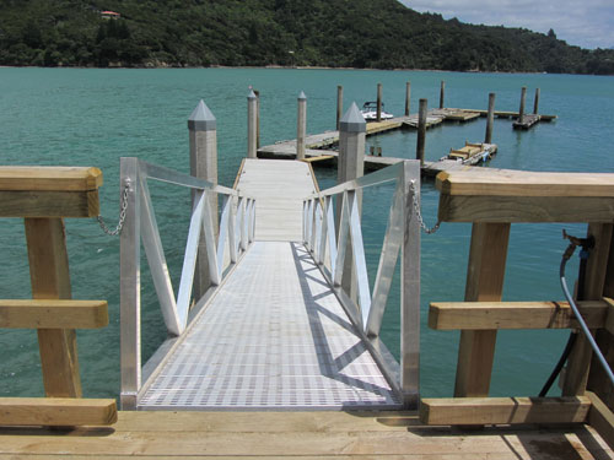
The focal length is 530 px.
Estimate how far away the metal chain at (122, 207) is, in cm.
226.0
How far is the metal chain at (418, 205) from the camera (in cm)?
225.8
